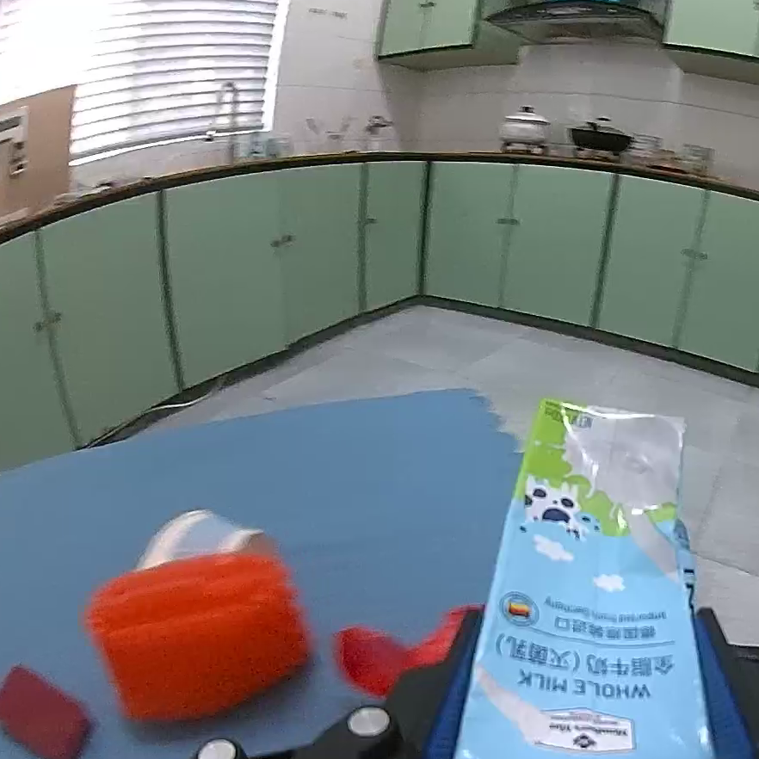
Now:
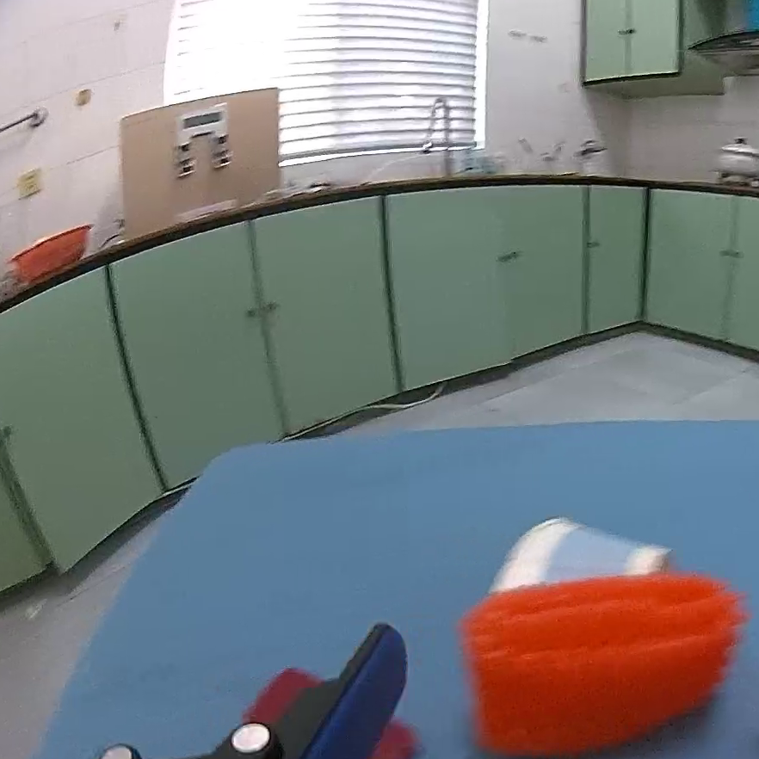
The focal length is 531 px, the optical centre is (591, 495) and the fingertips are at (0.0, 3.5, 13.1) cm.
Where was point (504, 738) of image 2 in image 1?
[131, 704]
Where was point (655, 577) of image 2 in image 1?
[221, 556]
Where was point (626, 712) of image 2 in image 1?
[206, 679]
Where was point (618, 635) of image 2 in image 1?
[176, 610]
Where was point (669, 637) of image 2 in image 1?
[214, 608]
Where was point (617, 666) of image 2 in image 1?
[170, 633]
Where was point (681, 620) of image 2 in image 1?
[224, 593]
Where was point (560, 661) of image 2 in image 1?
[137, 635]
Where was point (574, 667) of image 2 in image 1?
[147, 640]
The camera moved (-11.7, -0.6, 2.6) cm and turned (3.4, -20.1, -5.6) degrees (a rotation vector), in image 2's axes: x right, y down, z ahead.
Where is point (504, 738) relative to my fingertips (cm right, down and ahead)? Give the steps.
In image 1: (131, 704)
Lens distortion: too large to triangulate
Depth ≈ 18.9 cm
Right of the camera ≈ -3.4 cm
Down from the camera ≈ 9.4 cm
From the fingertips = (right, down, depth) − fingertips = (-3.4, 9.4, 18.9) − (0.0, 3.5, 13.1) = (-3.4, 5.9, 5.8) cm
Between the fingers? no
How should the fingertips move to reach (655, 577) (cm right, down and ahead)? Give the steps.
In image 1: (221, 556)
Lens distortion: too large to triangulate
Depth ≈ 20.2 cm
Right of the camera = (x − centre x) × depth / focal length = (655 − 591) × 20.2 / 531 = 2.4 cm
Down from the camera = (y − centre y) × depth / focal length = (577 − 495) × 20.2 / 531 = 3.1 cm
From the fingertips = (right, down, depth) − fingertips = (2.4, 3.1, 20.2) − (0.0, 3.5, 13.1) = (2.4, -0.4, 7.1) cm
Between the fingers? no
